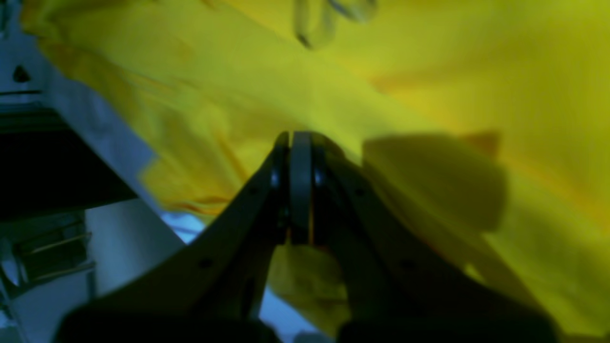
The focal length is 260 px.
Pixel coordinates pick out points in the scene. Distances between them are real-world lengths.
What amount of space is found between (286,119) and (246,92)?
32 mm

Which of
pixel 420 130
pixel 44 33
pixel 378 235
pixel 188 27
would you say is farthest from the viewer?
pixel 44 33

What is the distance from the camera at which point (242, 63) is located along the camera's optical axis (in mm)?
151

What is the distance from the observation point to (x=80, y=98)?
313mm

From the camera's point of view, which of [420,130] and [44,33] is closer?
[420,130]

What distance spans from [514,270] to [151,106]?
0.252 metres

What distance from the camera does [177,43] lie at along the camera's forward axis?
0.596ft

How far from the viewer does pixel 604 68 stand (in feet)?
0.243

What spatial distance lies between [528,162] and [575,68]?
3.0cm

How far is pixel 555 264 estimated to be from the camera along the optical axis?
0.088 metres

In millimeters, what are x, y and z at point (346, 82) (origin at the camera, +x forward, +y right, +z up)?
(118, 19, 41)

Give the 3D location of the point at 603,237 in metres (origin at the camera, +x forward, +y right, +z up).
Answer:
(0.080, 0.094, -0.020)

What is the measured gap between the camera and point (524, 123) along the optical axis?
0.282ft

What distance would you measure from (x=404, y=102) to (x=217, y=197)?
0.131 meters

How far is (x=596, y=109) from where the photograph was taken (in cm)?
7.6

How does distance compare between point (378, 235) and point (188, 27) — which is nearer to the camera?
point (378, 235)

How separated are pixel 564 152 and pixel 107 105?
13.68 inches

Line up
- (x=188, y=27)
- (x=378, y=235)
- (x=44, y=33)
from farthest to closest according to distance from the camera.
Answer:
(x=44, y=33) > (x=188, y=27) > (x=378, y=235)

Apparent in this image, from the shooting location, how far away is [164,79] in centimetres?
19.6

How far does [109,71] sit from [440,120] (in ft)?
0.941

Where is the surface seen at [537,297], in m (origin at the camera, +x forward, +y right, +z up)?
(0.092, 0.083, -0.045)

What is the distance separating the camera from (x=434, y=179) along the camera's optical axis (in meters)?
0.105

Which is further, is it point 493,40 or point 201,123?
point 201,123
